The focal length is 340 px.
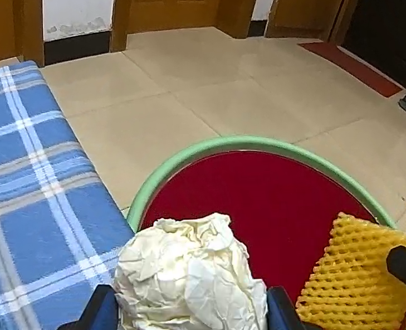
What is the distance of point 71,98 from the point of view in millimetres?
1305

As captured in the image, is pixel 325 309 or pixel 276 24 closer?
pixel 325 309

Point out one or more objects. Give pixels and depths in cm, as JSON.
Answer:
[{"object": "crumpled cream paper ball", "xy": [191, 299], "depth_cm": 9.4}]

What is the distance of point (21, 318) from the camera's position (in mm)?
146

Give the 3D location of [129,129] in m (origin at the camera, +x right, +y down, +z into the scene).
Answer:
(-0.262, -0.133, 1.218)

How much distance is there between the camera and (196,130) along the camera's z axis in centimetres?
128.0

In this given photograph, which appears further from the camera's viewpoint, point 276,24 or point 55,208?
point 276,24

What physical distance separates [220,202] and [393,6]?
8.720 ft

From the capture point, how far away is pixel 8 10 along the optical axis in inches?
52.89

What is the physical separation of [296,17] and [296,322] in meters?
2.638

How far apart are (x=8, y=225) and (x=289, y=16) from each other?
250.9 centimetres

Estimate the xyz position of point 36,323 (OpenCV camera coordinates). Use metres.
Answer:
(-0.086, 0.079, 0.146)

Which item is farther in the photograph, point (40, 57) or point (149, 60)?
point (149, 60)

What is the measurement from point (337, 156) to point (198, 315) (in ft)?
4.487

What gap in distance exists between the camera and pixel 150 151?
1.140m

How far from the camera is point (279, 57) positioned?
2064mm

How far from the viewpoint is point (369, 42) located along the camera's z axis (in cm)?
243.3

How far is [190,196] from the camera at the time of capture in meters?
0.309
